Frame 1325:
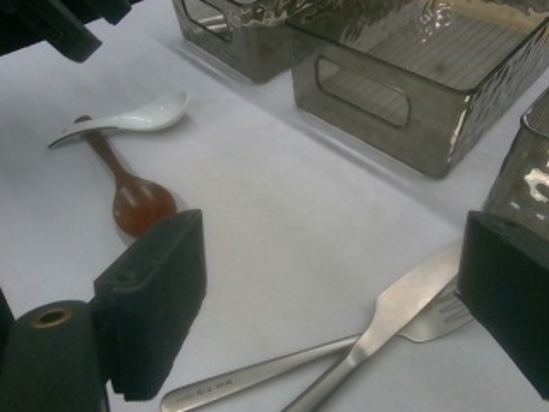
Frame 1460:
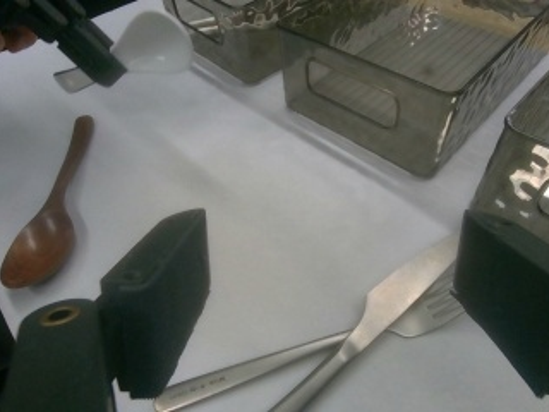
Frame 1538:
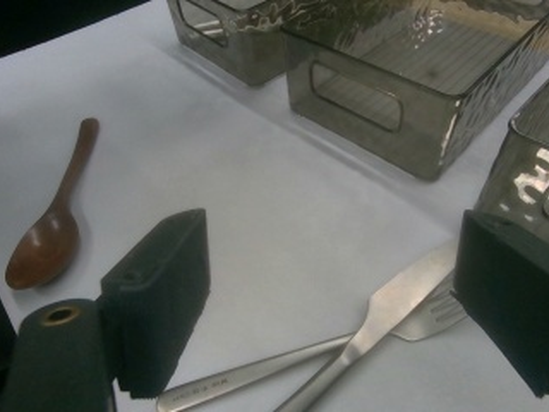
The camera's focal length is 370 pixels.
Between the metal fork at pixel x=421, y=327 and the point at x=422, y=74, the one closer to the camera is the metal fork at pixel x=421, y=327.
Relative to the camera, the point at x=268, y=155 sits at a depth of 31.0cm.
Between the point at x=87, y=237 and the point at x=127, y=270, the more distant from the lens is the point at x=87, y=237.
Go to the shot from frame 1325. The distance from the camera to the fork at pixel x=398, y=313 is 20.1cm.
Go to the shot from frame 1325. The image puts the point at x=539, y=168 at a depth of 19.2cm.
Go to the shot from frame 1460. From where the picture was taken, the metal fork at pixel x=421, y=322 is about 20.6cm away.
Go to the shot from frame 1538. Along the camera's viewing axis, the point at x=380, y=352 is 20.1cm out.
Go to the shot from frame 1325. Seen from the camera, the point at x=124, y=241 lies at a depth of 26.8cm.
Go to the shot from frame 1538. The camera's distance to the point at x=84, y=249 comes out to 27.0cm.
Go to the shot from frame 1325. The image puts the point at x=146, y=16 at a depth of 48.4cm.
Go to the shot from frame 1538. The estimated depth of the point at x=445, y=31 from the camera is 40.2cm.
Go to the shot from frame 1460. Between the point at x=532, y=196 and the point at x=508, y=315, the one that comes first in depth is the point at x=508, y=315.
